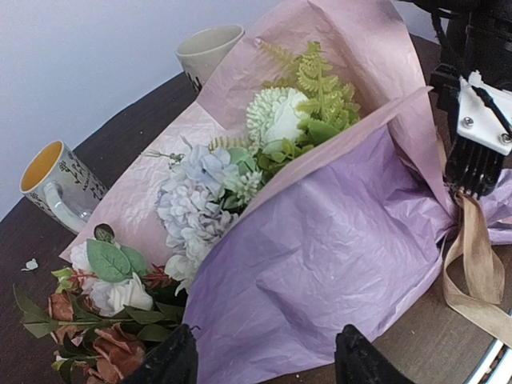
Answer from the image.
1. Quick one, camera's view: which side of the cream mug at pixel (x=59, y=184) is farther from the gripper, right or left?
left
2. To move the cream mug at pixel (x=59, y=184) off the picture by the shortest route, should it be slid left or right?
left
